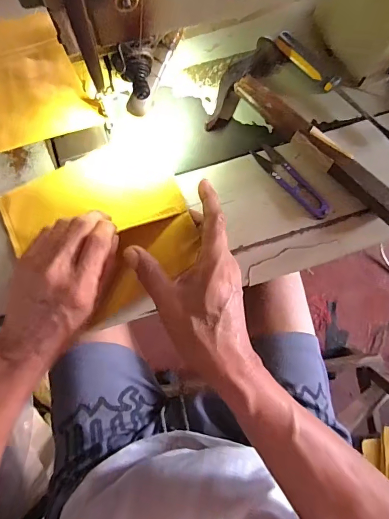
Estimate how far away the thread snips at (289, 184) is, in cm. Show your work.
Opposite edges: (259, 149), (326, 216)
Physical size: about 9.6 cm
Apparent size = sqrt((326 - 259)^2 + (216 - 149)^2) = 95 px
Focal length: about 380 px
Distance = focal length * physical size / apparent size = 380 * 9.6 / 95 = 38.4 cm
